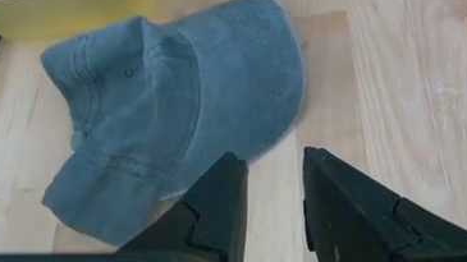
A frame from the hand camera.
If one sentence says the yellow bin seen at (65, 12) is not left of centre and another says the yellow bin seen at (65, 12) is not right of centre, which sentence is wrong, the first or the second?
the first
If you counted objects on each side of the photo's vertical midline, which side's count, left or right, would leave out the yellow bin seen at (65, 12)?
right
